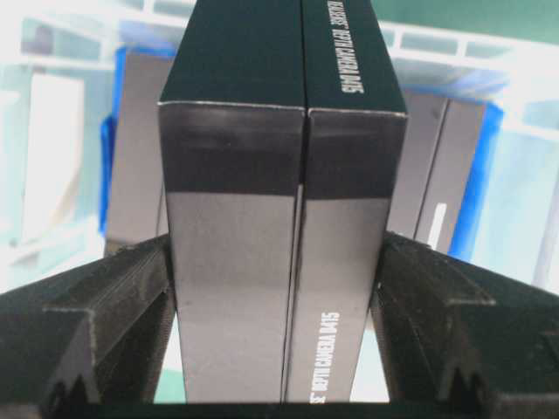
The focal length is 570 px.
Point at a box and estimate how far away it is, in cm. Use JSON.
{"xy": [231, 105], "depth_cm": 10.3}
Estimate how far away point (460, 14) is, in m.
0.402
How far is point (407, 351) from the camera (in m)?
0.123
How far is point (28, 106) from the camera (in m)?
0.321
